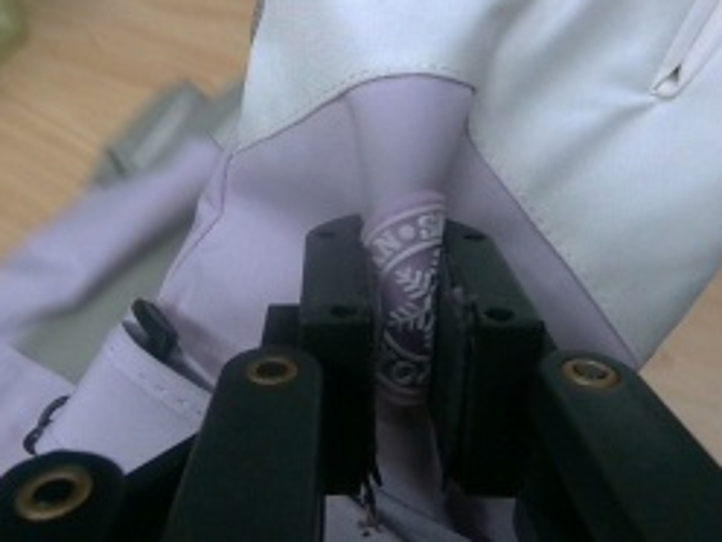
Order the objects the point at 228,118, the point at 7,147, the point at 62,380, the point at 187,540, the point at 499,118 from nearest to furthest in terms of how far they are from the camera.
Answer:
1. the point at 187,540
2. the point at 499,118
3. the point at 62,380
4. the point at 228,118
5. the point at 7,147

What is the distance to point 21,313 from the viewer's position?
0.268m

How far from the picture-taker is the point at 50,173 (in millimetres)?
350

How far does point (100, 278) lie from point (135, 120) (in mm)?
107

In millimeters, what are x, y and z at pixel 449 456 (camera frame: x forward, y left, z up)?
(85, -12, -24)

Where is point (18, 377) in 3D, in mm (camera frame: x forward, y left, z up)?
(254, 140, -44)

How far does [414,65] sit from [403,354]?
4.3cm

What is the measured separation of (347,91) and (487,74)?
2.7 cm

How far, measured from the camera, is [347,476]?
0.083m

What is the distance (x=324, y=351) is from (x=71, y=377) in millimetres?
210

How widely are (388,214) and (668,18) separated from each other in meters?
0.065

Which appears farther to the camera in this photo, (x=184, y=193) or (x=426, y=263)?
(x=184, y=193)

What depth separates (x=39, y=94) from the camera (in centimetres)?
38.3

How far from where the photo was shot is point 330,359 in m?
0.078

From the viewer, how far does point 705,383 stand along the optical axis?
0.892 ft

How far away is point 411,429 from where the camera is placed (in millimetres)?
98

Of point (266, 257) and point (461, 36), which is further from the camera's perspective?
point (266, 257)

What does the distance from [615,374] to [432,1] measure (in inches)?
2.37

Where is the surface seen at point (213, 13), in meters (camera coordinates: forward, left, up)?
(0.415, 0.099, 0.174)

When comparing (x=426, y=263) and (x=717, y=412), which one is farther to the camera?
(x=717, y=412)

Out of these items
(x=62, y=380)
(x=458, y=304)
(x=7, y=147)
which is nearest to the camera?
(x=458, y=304)

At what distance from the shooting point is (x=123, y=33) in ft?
1.343

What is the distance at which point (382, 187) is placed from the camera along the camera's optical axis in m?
0.097
